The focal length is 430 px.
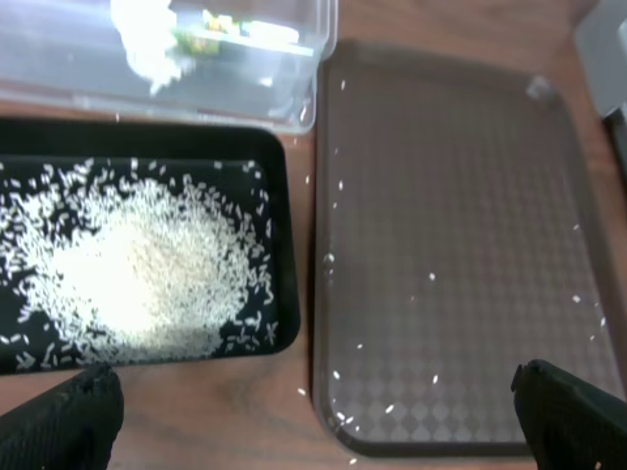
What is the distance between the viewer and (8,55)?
33.5cm

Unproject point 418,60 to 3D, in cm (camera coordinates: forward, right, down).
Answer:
(47.5, 11.8, -19.6)

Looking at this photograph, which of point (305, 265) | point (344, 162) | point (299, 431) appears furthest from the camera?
point (344, 162)

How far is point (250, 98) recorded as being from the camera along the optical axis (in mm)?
383

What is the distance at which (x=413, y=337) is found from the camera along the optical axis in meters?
0.349

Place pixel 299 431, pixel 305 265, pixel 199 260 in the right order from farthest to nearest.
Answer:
pixel 305 265
pixel 199 260
pixel 299 431

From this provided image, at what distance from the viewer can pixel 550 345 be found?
14.73 inches

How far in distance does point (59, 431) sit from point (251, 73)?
32.3 cm

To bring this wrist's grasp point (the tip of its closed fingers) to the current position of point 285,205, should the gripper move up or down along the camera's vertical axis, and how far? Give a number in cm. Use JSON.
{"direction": "up", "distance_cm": 5.8}

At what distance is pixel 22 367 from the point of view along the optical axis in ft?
0.926

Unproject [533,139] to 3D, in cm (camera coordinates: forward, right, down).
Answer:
(47.4, 24.8, -10.8)

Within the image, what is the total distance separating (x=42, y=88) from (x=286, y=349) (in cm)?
30.7

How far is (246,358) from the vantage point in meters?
0.317

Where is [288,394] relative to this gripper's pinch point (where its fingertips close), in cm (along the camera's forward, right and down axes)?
(21.9, -1.8, 8.5)

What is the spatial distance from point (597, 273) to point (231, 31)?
403 mm

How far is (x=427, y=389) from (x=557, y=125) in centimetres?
35.3

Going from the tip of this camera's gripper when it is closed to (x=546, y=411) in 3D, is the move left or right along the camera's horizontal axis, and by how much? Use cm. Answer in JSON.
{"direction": "right", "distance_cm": 4.7}

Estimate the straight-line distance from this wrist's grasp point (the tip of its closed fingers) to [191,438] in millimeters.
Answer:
236

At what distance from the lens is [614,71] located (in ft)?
1.641

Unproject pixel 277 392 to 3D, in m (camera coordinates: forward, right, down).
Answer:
(0.313, -0.027, 0.116)

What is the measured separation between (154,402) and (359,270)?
18.6 cm

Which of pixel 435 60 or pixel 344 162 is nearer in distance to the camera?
pixel 344 162

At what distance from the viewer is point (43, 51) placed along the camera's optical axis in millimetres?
327

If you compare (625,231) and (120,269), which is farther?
(625,231)

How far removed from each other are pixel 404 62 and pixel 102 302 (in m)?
0.388

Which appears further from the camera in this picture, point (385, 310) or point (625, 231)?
point (625, 231)

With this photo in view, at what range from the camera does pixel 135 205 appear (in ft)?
1.121
